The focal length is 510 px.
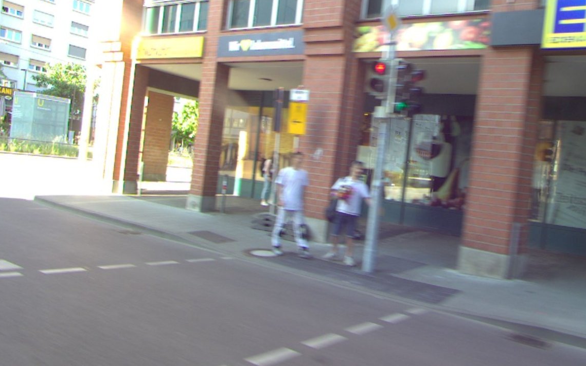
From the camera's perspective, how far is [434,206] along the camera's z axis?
13.2 meters

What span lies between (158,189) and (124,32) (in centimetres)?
510

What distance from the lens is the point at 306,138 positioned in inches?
418

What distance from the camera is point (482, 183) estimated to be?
824 cm

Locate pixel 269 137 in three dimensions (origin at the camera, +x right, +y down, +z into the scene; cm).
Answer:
(-73, -145, 1693)

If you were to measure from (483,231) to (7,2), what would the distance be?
217 feet

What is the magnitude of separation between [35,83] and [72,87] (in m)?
14.7

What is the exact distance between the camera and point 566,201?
437 inches

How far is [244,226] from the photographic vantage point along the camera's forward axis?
1145 centimetres

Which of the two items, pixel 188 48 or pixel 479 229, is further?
pixel 188 48

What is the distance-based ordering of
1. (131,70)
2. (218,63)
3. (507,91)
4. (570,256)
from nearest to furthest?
(507,91), (570,256), (218,63), (131,70)

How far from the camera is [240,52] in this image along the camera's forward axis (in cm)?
1237

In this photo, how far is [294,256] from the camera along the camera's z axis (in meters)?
9.15

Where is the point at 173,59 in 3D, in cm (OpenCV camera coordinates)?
(-315, -316, 1396)

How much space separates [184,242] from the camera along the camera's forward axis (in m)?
9.64

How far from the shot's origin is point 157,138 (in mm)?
20727

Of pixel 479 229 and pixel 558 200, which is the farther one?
pixel 558 200

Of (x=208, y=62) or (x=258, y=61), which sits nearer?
(x=258, y=61)

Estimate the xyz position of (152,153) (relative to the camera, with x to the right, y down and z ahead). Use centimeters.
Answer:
(-544, -112, 2065)

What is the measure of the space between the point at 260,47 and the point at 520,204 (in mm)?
6851

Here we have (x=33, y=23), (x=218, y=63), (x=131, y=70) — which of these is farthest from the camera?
(x=33, y=23)

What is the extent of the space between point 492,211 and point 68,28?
68.0 meters

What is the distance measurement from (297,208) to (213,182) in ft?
15.4
